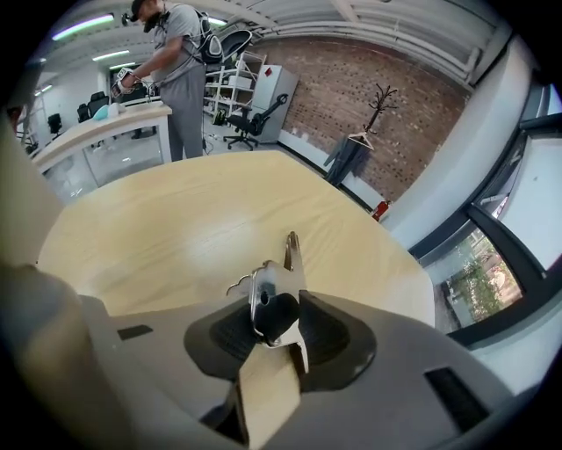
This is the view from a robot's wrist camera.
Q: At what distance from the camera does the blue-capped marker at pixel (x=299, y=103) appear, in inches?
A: The camera can't see the blue-capped marker from here.
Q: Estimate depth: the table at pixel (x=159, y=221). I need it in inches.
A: The depth is 5.2 in.
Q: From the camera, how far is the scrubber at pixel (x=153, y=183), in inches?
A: I'd need a view that shows the scrubber, and this one doesn't.
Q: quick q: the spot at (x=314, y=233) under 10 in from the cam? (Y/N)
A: Y
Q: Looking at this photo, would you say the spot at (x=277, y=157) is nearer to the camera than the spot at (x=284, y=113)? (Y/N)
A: Y
